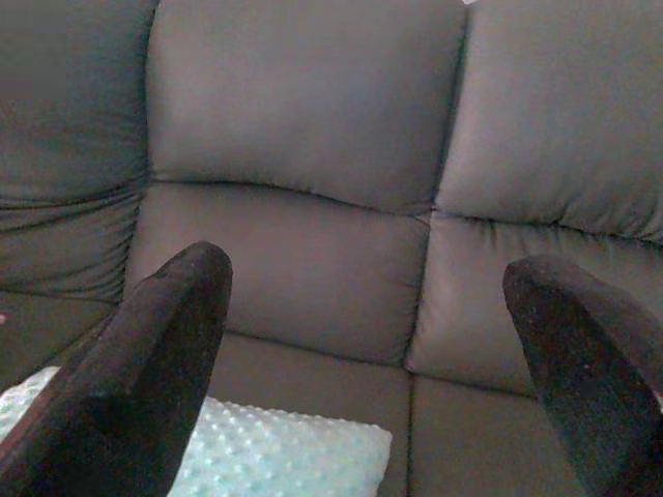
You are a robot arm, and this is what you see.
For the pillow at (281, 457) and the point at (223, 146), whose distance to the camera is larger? The point at (223, 146)
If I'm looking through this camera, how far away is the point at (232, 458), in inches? 15.2 inches
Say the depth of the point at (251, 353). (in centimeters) 66.4 centimeters
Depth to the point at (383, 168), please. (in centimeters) 66.0 centimeters
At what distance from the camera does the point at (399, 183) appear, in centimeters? 67.0 centimeters
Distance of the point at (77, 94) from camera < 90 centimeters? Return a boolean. True
